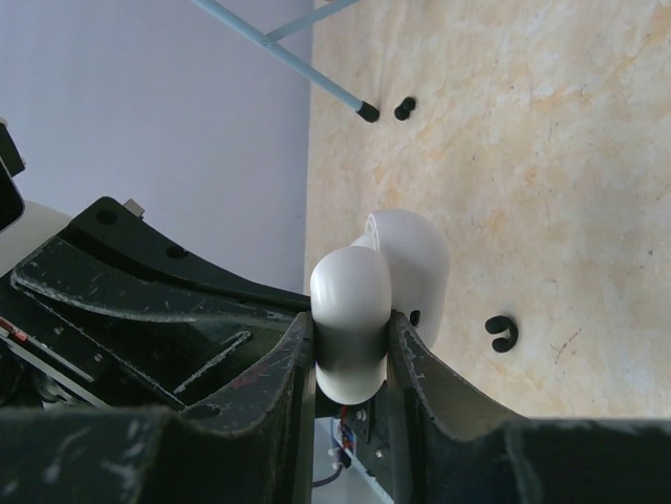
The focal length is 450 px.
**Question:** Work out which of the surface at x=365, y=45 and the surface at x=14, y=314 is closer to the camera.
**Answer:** surface at x=14, y=314

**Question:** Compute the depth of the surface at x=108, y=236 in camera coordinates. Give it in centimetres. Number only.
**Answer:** 19.1

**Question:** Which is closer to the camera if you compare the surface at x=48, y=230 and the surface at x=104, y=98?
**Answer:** surface at x=48, y=230

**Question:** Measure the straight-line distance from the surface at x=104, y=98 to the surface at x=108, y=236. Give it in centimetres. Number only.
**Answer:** 71.6

